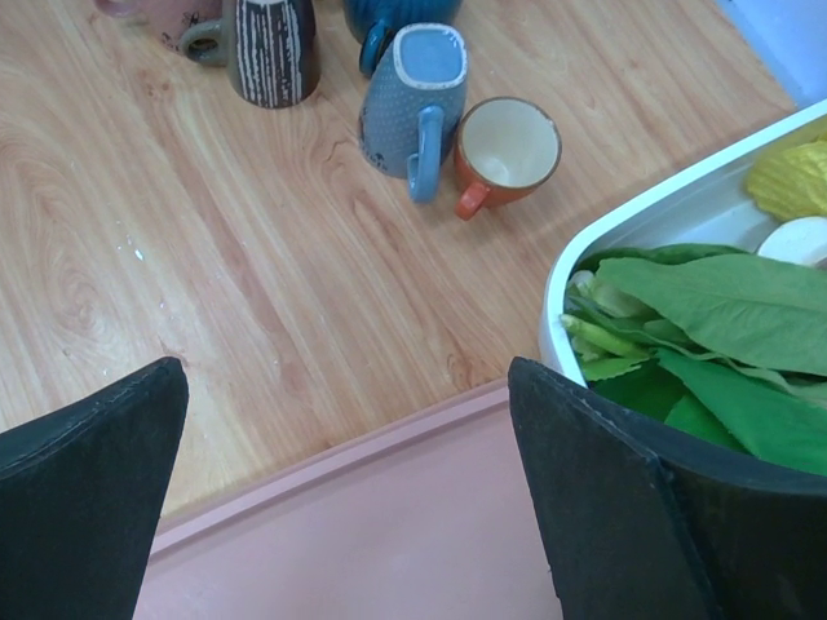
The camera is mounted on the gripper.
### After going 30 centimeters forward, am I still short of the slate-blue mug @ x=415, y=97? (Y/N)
N

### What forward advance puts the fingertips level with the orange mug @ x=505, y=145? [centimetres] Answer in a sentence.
Measured along the approach axis, the fingertips are short of the orange mug @ x=505, y=145 by 21.6 centimeters.

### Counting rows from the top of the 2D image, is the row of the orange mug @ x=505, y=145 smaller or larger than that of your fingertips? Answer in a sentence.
The row number is smaller for the orange mug @ x=505, y=145.

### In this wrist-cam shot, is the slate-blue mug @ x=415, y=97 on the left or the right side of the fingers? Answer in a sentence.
The slate-blue mug @ x=415, y=97 is positioned to the gripper's right.

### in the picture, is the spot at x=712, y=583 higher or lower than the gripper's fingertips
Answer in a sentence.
The spot at x=712, y=583 is lower in the picture.

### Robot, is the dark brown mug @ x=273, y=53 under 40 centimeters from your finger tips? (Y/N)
Y

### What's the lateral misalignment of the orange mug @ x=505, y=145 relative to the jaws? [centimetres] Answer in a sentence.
The left-right offset of the orange mug @ x=505, y=145 with respect to the end effector is 10.0 centimeters to the right.

